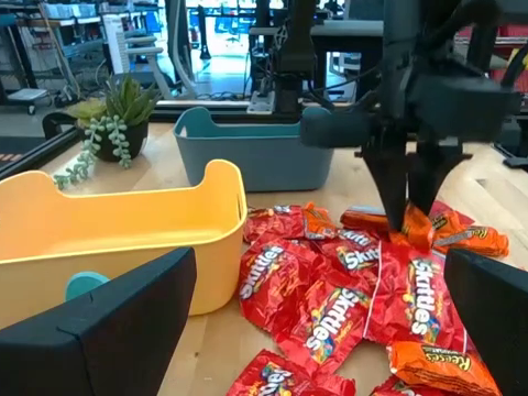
**Question:** So how far away from us is the teal bin located at x=283, y=165 in this picture in meters? Just the number.
**Answer:** 0.434

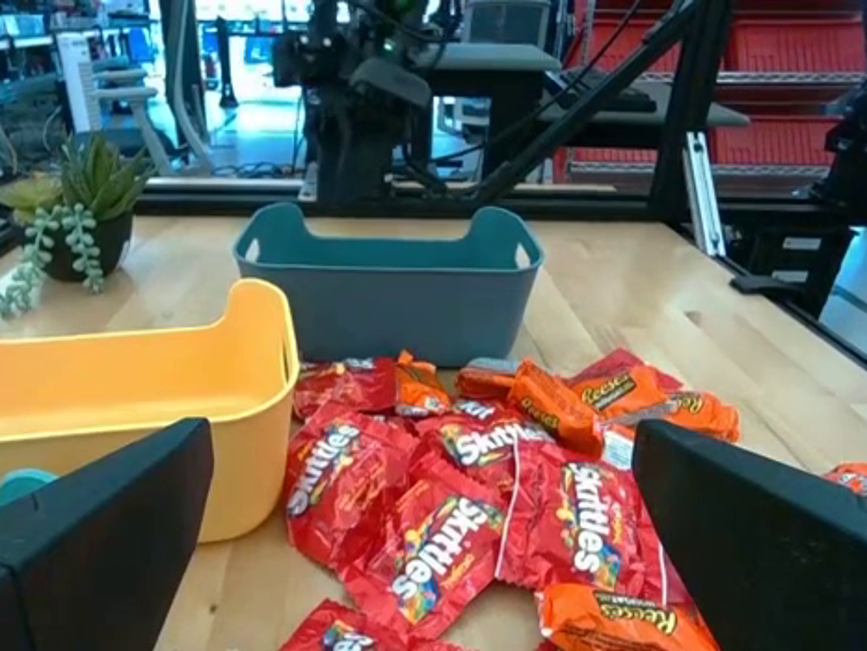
**Question:** So how far away from us is the teal bin located at x=425, y=296 in this picture in meters? Just the number.
**Answer:** 0.375

